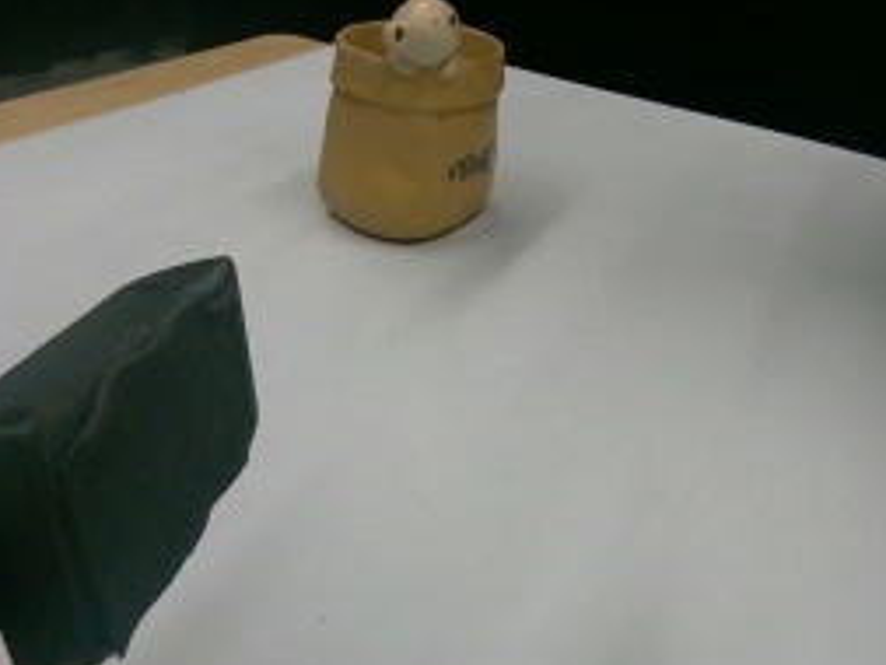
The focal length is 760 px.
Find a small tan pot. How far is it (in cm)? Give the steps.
Pixel: (407, 120)
Opposite edges: (327, 124), (494, 140)
Span in pixels = sqrt((494 - 327)^2 + (140 - 124)^2) = 168 px
True span: about 7.2 cm
Depth = focal length * true span / span in pixels = 760 * 7.2 / 168 = 32.6 cm
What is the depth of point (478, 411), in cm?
25.5
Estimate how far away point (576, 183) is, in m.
0.421
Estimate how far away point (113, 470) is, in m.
0.062
